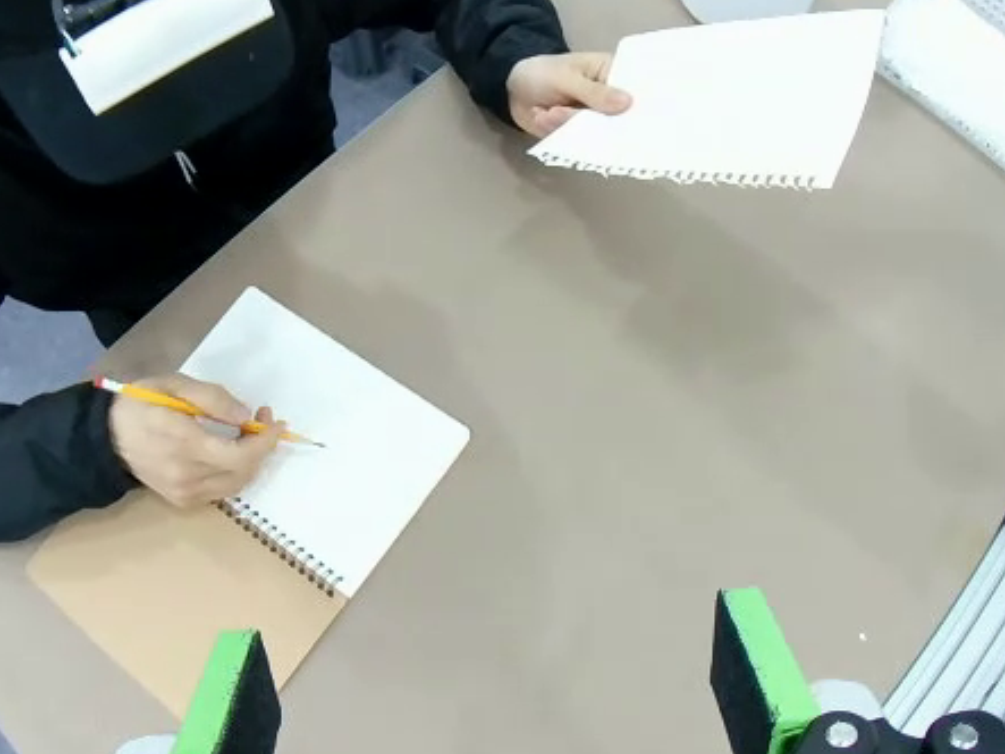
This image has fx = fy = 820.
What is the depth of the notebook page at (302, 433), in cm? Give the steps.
True size: about 13.2 cm
Edges: (249, 505), (359, 358)
Size in the image = sqrt((359 - 249)^2 + (505 - 358)^2) = 184 px
Depth = focal length * true size / size in the image = 820 * 13.2 / 184 = 58.8 cm
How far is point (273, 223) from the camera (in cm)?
64.5
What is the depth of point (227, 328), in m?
0.61
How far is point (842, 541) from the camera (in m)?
0.52
